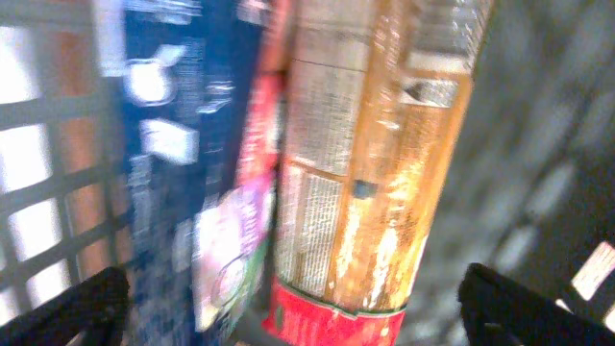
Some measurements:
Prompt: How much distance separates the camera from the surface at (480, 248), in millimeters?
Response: 173 millimeters

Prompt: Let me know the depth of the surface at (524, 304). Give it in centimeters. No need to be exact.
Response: 7 centimeters

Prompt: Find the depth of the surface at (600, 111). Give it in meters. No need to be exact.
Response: 0.13 meters

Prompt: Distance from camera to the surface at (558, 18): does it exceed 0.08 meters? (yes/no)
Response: yes

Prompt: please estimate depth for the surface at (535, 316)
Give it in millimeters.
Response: 68 millimeters

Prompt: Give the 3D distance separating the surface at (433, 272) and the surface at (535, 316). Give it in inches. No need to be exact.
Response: 5 inches

